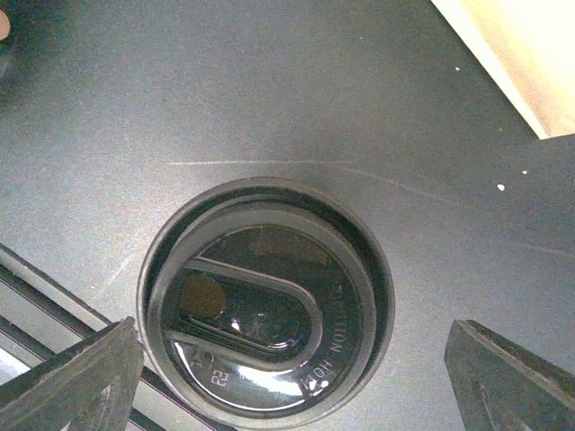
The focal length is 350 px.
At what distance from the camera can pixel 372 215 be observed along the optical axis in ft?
0.744

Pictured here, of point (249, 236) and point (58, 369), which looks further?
point (249, 236)

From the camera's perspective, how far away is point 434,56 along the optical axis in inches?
8.56

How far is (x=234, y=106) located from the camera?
22.2 cm

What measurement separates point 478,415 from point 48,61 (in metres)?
0.280

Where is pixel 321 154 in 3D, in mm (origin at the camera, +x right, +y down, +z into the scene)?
(24, -39, 224)

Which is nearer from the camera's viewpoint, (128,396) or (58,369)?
(58,369)

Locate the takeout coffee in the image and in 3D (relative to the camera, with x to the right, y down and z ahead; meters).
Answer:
(266, 305), at (-0.006, 0.028, 0.111)

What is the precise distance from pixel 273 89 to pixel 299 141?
3.6 centimetres

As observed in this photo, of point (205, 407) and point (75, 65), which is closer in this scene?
point (205, 407)

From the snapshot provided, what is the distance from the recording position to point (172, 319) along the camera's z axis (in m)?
0.109

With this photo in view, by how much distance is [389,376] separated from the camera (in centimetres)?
23.6

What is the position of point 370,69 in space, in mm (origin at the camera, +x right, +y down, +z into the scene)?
(54, -92, 219)

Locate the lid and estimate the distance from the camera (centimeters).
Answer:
(287, 386), 11.0 centimeters

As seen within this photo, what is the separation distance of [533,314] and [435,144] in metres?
0.131

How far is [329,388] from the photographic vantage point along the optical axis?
0.110 meters

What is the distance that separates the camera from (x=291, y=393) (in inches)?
4.35

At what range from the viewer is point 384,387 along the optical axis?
0.237 meters

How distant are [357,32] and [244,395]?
210mm
